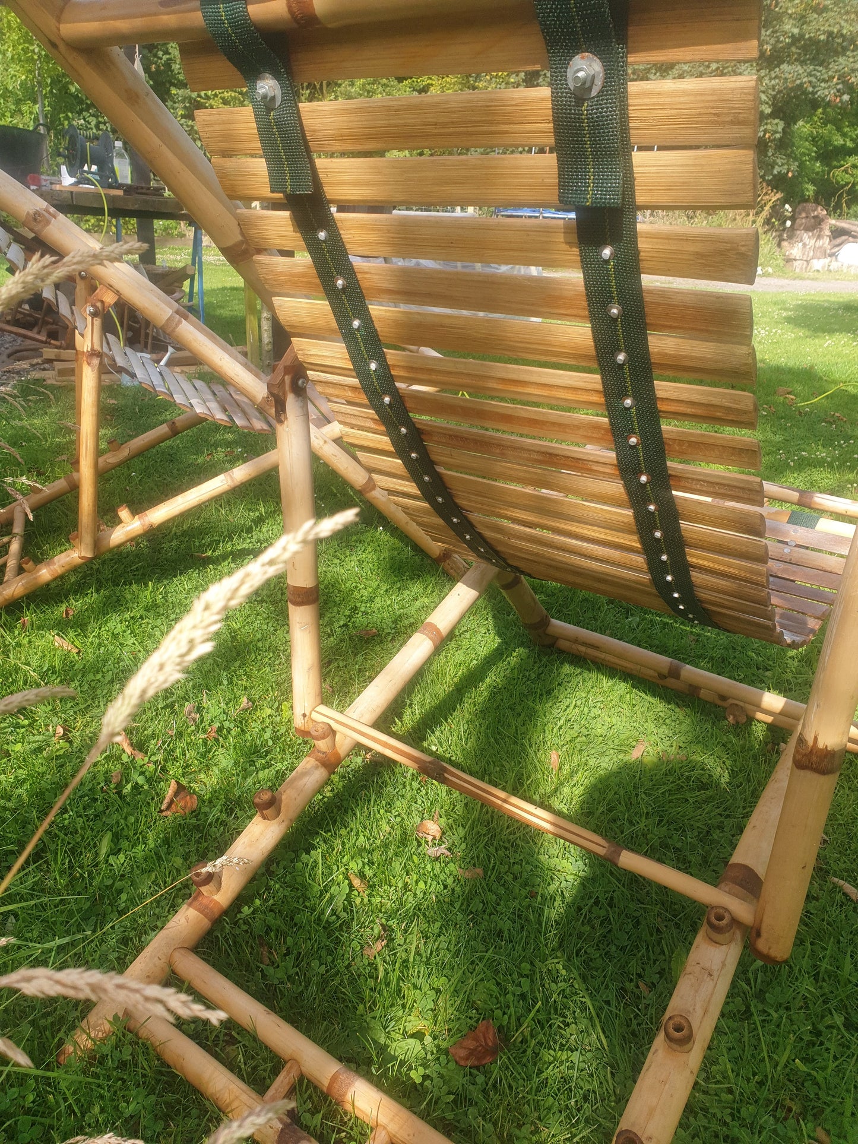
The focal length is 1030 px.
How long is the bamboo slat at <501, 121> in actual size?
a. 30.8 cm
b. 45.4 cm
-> b
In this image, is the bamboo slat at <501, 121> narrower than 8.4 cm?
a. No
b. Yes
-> b
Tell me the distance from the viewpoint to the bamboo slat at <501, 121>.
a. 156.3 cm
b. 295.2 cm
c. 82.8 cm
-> c
